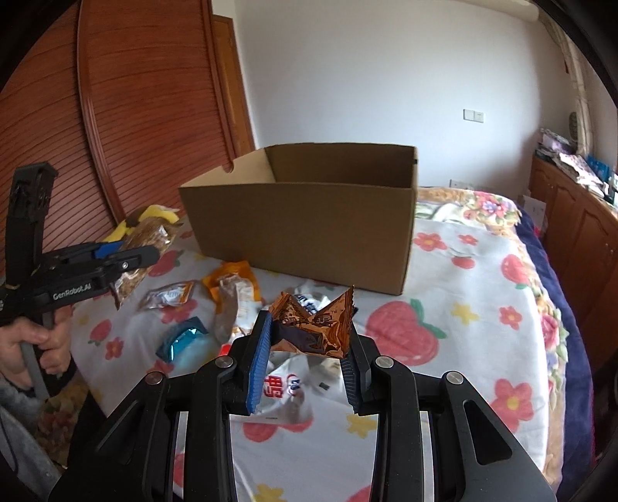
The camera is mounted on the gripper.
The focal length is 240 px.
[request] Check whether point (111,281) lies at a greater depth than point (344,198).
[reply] No.
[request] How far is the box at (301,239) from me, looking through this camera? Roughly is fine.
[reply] I'd say 26 centimetres.
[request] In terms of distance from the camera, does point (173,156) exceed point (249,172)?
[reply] Yes.
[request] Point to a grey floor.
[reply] I can't spot any grey floor.
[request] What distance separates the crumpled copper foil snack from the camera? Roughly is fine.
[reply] Close to 10 centimetres.
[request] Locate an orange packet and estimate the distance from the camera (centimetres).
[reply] (232,276), 28 centimetres
